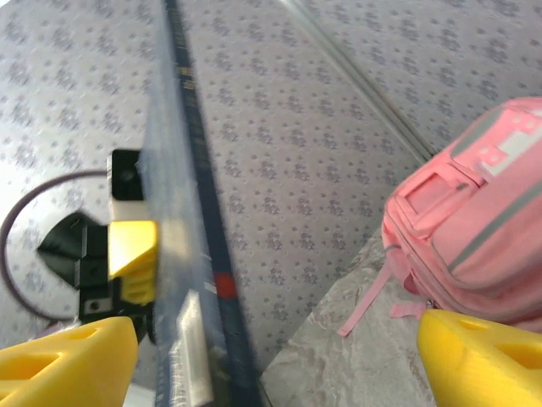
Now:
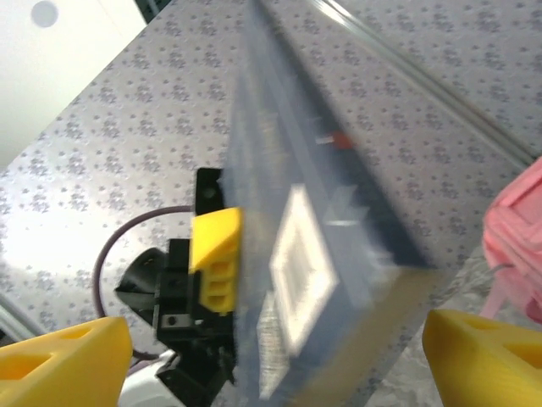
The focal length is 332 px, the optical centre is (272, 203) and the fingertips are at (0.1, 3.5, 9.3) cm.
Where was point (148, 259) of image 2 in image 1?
[72, 223]
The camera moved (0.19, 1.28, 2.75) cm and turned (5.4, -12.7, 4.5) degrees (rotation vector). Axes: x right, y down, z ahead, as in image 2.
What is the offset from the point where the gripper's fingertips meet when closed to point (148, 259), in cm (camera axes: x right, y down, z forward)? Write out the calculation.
Same point in image 1: (72, 223)
Lens distortion: too large to triangulate
Depth ~ 30.6 cm
Right of the camera = (x - centre x) * depth / focal length = (148 - 272) * 30.6 / 332 = -11.4 cm
Down from the camera = (y - centre y) * depth / focal length = (259 - 203) * 30.6 / 332 = 5.2 cm
Offset = (right, down, depth) - fingertips = (-11.4, 5.2, 30.6) - (0.1, 3.5, 9.3) = (-11.5, 1.7, 21.3) cm
If I closed now, would that point be between the fingertips? no
